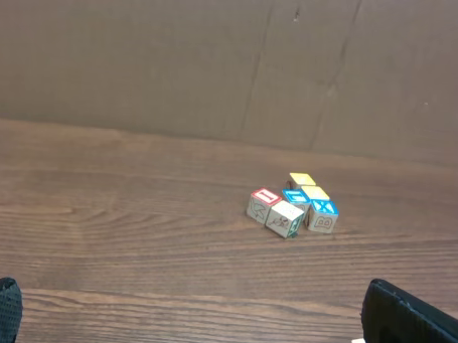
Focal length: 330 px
> How far would the fingers have to move in a straight line to touch the block seen at (263, 199)? Use a full sentence.
From the fingertips, the distance to the block seen at (263, 199) comes to 12.8 in.
